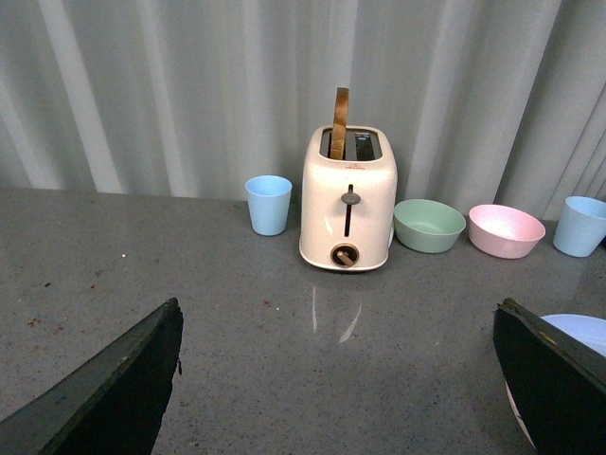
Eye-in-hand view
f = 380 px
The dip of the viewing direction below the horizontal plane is 30 degrees.
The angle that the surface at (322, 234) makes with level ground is 90 degrees.
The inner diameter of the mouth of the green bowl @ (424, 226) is 5in.
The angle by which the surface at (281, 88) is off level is 87 degrees.
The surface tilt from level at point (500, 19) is 83 degrees.
